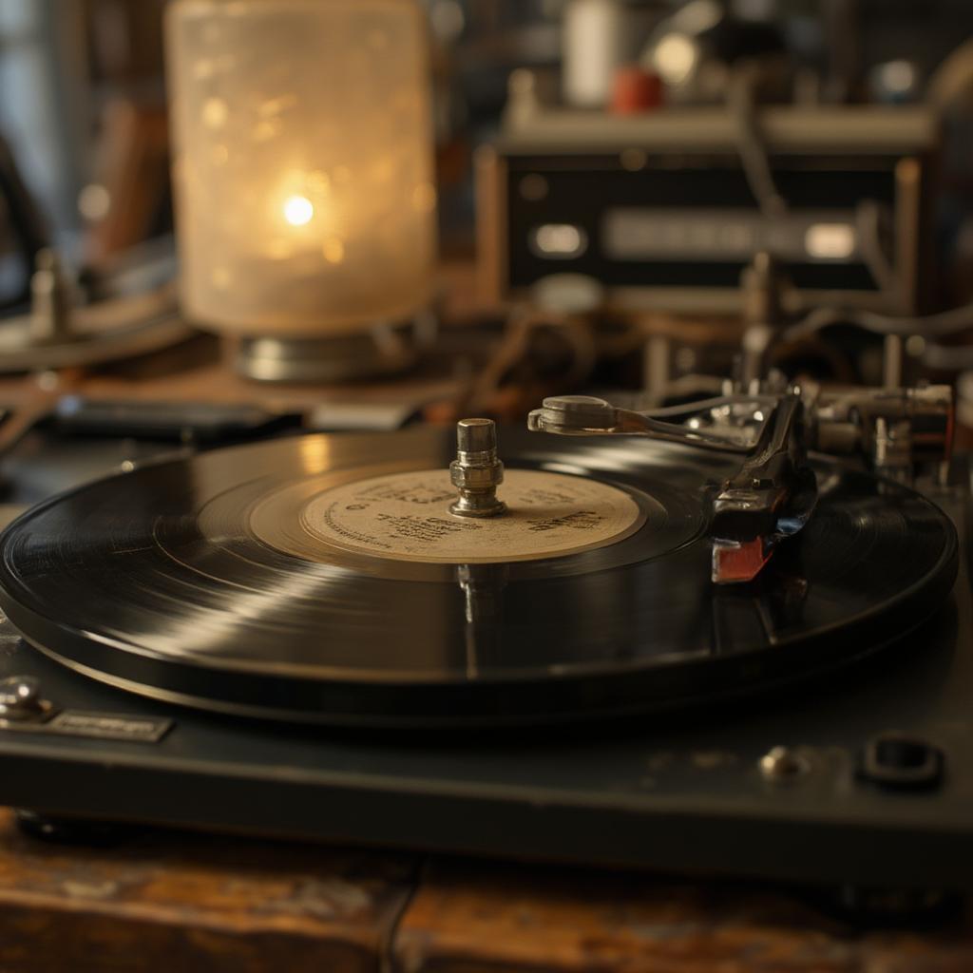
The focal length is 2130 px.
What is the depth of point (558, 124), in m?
1.133
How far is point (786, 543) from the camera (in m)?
0.591
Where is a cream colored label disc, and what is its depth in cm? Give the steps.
Pixel: (471, 540)
Edges: (301, 520), (640, 517)
Apparent span = √((640 - 301)² + (520 - 517)²) = 339 px
True span ≈ 10.1 cm
Distance = focal length · true span / apparent span = 2130 · 10.1 / 339 = 63.5 cm
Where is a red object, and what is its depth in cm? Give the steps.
Pixel: (738, 561)
Edges: (713, 570), (770, 549)
Apparent span = √((770 - 713)² + (570 - 549)²) = 61 px
True span ≈ 1.6 cm
Distance = focal length · true span / apparent span = 2130 · 1.6 / 61 = 55.9 cm
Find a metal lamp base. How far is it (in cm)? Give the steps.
Pixel: (329, 355)
Edges: (236, 363), (418, 348)
Apparent span = √((418 - 236)² + (363 - 348)²) = 183 px
True span ≈ 8.7 cm
Distance = focal length · true span / apparent span = 2130 · 8.7 / 183 = 101.3 cm
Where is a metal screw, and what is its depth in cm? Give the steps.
Pixel: (476, 470)
Edges: (475, 419), (478, 516)
Apparent span = √((478 - 475)² + (516 - 419)²) = 97 px
True span ≈ 2.8 cm
Distance = focal length · true span / apparent span = 2130 · 2.8 / 97 = 61.5 cm
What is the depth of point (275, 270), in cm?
98.1
